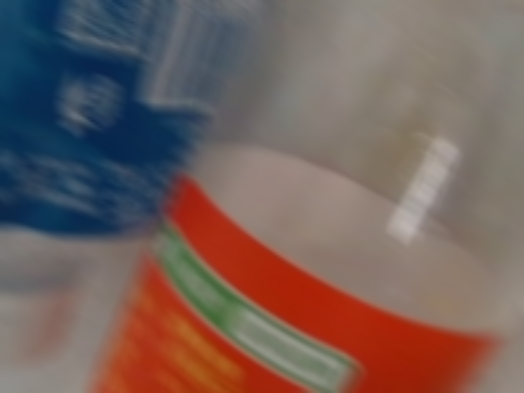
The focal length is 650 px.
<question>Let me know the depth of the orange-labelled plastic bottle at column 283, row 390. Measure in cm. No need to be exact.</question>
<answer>roughly 9 centimetres</answer>
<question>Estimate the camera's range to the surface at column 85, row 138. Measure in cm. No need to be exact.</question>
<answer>roughly 10 centimetres</answer>
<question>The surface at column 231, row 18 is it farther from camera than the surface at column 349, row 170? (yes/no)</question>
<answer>yes</answer>
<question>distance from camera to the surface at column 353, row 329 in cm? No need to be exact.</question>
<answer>roughly 8 centimetres</answer>
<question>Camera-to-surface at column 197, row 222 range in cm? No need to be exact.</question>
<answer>roughly 9 centimetres</answer>
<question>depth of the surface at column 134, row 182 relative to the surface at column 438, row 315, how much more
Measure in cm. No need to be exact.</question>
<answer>roughly 2 centimetres</answer>
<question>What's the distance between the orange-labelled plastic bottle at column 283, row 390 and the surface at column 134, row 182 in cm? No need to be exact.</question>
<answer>roughly 4 centimetres</answer>
